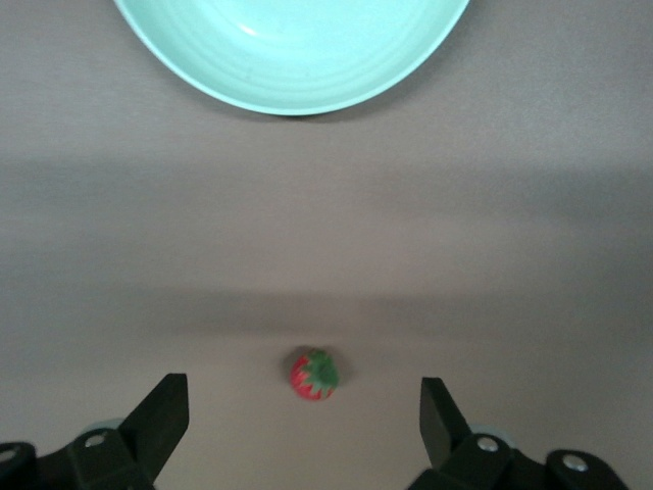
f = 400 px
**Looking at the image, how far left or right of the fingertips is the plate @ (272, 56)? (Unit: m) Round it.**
left by 0.02

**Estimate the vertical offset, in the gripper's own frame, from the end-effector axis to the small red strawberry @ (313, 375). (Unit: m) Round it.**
down by 0.03

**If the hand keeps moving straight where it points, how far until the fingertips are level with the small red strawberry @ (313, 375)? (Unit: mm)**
89

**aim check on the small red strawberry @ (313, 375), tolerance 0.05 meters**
Yes

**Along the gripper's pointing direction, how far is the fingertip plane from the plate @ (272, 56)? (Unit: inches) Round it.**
3

